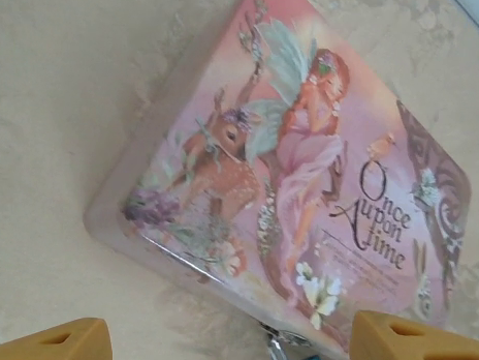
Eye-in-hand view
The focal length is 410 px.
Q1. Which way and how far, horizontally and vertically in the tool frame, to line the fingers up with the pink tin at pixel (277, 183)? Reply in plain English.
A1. To line the gripper up with the pink tin at pixel (277, 183) in its own frame, it should move 2.4 centimetres right and 2.1 centimetres down.

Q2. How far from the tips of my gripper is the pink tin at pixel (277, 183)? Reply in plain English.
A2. The Euclidean distance from the gripper fingertips to the pink tin at pixel (277, 183) is 13.2 centimetres.

